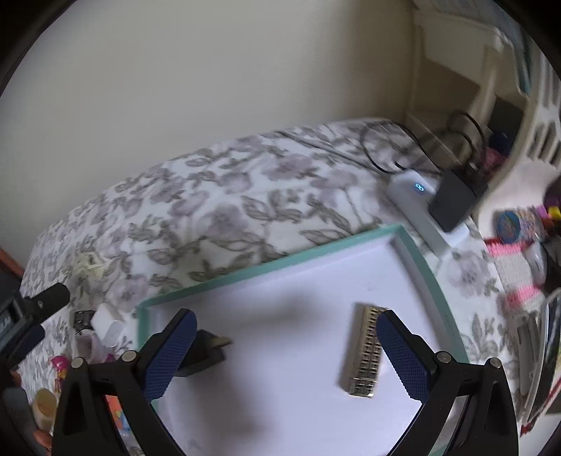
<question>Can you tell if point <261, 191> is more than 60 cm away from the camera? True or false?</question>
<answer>False.</answer>
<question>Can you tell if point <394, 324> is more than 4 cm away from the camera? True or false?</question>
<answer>True.</answer>
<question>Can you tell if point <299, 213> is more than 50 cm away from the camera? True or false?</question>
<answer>False.</answer>
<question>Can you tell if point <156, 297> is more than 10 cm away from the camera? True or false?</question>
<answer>True.</answer>
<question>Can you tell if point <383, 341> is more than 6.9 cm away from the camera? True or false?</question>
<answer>True.</answer>
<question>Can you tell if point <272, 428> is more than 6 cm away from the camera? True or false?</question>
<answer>True.</answer>
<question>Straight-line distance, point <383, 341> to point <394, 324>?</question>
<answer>1.4 cm.</answer>
